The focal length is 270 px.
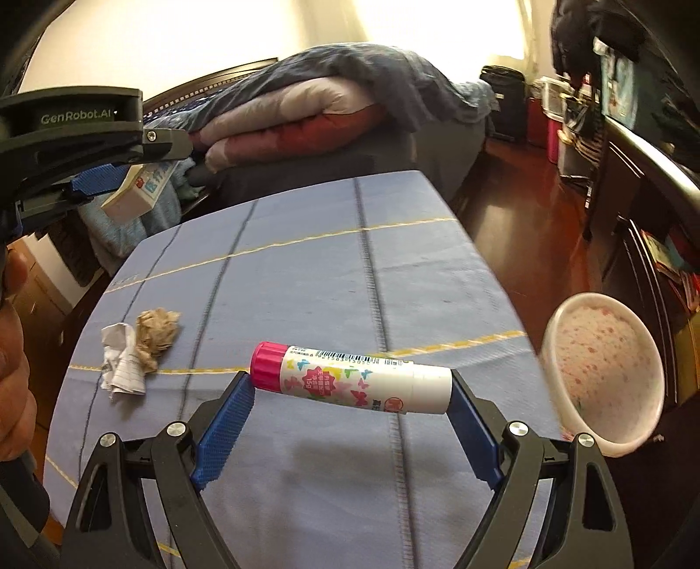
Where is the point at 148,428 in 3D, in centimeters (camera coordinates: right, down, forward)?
(-17.1, 11.1, 16.6)

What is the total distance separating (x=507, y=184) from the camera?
129.2 centimetres

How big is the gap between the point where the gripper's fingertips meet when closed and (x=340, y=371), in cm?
2.7

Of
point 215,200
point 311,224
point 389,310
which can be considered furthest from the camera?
point 215,200

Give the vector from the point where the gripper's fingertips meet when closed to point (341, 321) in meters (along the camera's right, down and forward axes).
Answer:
(-0.004, -0.020, 0.079)

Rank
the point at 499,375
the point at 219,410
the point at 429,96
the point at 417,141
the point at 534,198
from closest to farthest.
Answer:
1. the point at 219,410
2. the point at 499,375
3. the point at 417,141
4. the point at 429,96
5. the point at 534,198

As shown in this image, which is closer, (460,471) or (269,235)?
(460,471)

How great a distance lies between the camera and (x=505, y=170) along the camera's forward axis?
1.429 metres

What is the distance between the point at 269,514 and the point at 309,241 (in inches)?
10.25

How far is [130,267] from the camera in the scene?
37.9 centimetres

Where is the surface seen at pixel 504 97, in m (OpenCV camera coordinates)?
(1.399, -1.791, 1.531)

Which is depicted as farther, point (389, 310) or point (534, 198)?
point (534, 198)

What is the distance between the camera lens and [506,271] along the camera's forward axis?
0.867 meters

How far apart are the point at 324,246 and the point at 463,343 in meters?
0.172

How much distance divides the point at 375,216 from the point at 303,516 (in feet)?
0.979

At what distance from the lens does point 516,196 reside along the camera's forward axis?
1201 mm

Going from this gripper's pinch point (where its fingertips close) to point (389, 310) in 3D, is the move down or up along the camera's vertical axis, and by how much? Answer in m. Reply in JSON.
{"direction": "up", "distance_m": 0.029}

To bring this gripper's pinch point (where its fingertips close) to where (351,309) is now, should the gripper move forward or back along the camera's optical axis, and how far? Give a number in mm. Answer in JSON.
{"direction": "forward", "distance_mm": 85}

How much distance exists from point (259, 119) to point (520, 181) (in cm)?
159.0

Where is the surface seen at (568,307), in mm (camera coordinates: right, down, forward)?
(285, 8, 255)

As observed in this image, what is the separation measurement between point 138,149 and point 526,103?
9.054 ft

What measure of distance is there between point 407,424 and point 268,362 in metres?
0.093

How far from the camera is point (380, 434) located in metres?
0.145

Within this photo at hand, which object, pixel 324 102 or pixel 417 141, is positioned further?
pixel 417 141

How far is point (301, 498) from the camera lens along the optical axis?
0.409 feet

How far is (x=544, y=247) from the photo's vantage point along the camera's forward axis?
2.995 feet

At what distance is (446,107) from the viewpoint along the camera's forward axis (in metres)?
0.571
